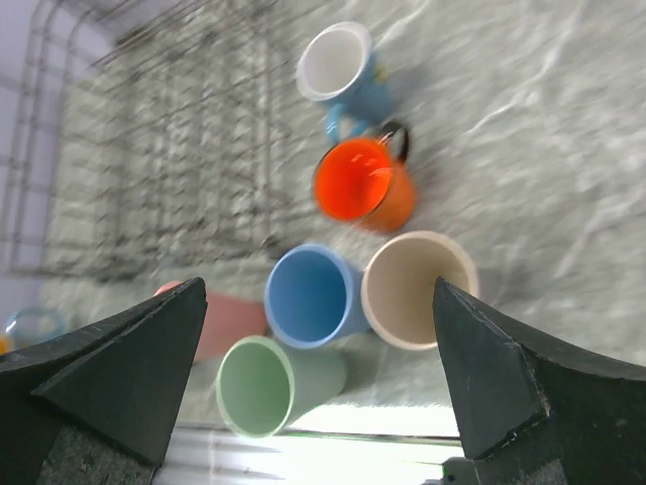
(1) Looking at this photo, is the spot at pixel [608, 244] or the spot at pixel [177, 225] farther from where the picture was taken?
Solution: The spot at pixel [177, 225].
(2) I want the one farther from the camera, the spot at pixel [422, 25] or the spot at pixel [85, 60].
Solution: The spot at pixel [85, 60].
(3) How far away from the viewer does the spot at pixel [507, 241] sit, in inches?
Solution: 15.5 inches.
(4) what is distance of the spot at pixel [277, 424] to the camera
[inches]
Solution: 14.1 inches.
